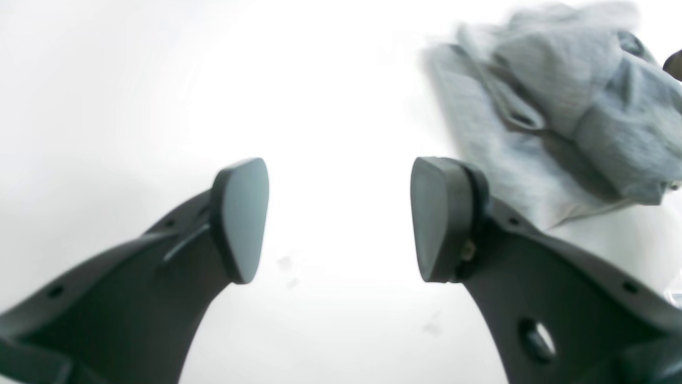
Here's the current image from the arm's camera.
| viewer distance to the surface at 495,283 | 3in |
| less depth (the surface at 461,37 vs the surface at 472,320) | the surface at 472,320 |
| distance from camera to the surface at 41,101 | 9in |
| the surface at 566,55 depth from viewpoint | 10in |
